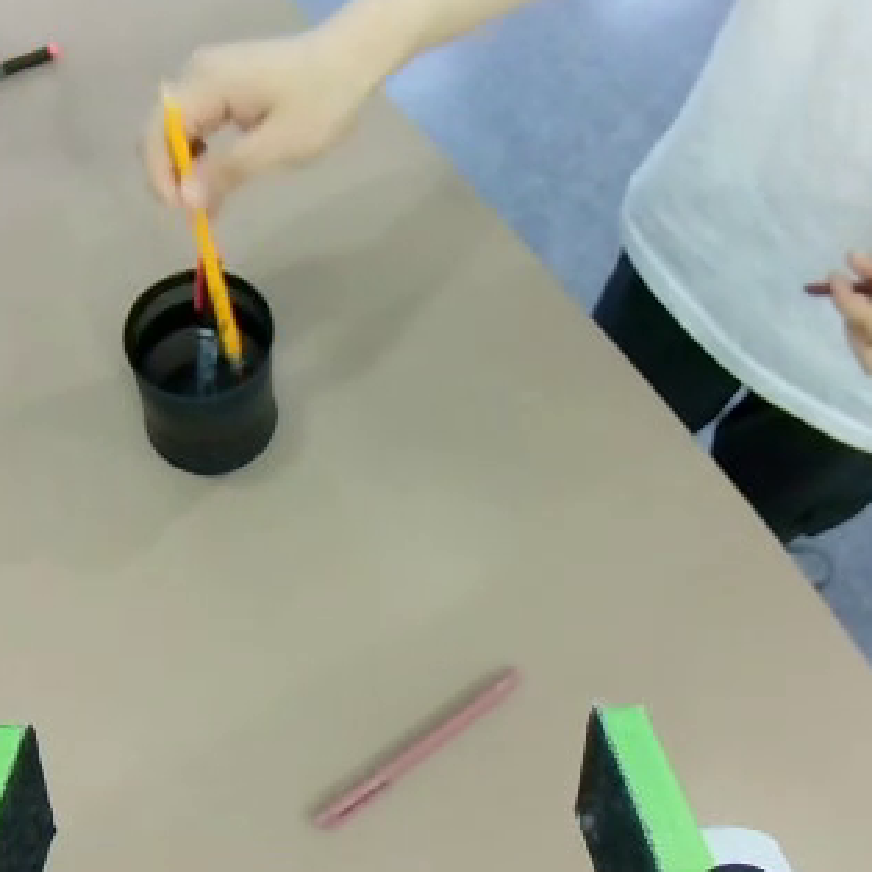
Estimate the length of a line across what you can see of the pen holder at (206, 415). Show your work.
True span ≈ 9.5 cm
Edge pixels: (198, 312), (204, 473)
Span in the image = √((204 − 198)² + (473 − 312)²) = 161 px
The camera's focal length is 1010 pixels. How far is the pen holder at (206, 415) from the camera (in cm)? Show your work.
Depth = focal length × true span ÷ span in the image = 1010 × 9.5 ÷ 161 = 59.6 cm
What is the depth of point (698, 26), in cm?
212.7
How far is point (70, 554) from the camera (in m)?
0.59
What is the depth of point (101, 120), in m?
0.73
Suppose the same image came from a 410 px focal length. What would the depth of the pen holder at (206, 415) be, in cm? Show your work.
Depth = focal length × true span ÷ span in the image = 410 × 9.5 ÷ 161 = 24.2 cm
